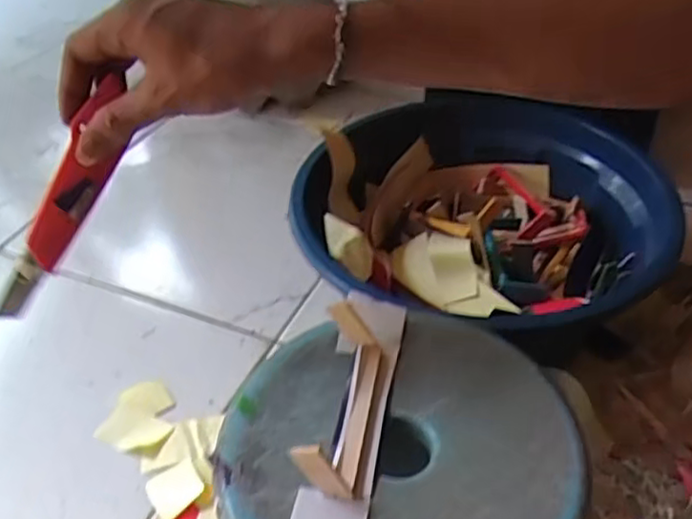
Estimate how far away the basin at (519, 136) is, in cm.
67.2
